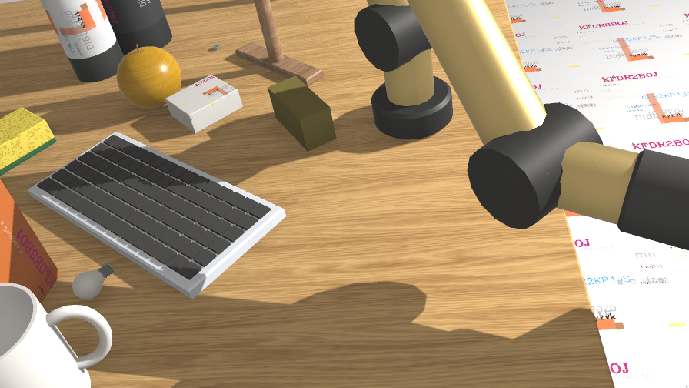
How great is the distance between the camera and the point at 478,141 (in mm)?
732

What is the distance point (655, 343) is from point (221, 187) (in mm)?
1145

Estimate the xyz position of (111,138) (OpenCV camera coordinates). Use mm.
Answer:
(-292, -70, 830)

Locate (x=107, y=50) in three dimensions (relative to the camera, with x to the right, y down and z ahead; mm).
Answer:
(-349, -211, 976)

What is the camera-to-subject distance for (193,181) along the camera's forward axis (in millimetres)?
733

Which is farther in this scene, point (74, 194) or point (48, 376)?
point (74, 194)

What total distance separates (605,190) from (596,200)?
0.010 metres

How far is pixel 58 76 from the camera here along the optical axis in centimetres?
102.6

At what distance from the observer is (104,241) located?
69.7 cm

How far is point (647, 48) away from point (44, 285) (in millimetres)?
2256

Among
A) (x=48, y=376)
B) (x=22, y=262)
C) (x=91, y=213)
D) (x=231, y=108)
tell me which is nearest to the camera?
(x=48, y=376)

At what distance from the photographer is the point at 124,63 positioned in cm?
86.0

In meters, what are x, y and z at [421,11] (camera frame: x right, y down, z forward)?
(0.063, -0.148, 0.537)

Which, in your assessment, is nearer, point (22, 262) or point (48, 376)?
point (48, 376)

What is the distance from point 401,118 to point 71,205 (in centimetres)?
37.9

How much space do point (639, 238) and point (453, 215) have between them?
4.014 feet

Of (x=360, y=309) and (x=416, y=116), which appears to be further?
(x=416, y=116)

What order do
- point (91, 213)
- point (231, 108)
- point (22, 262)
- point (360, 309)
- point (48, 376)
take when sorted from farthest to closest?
point (231, 108) > point (91, 213) > point (22, 262) > point (360, 309) > point (48, 376)

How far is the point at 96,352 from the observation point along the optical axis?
0.550m

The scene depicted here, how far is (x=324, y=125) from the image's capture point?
0.762 m

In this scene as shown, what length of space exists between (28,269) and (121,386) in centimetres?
16.2

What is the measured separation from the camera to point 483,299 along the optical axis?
0.565 meters

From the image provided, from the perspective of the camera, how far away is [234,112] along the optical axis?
0.861 meters
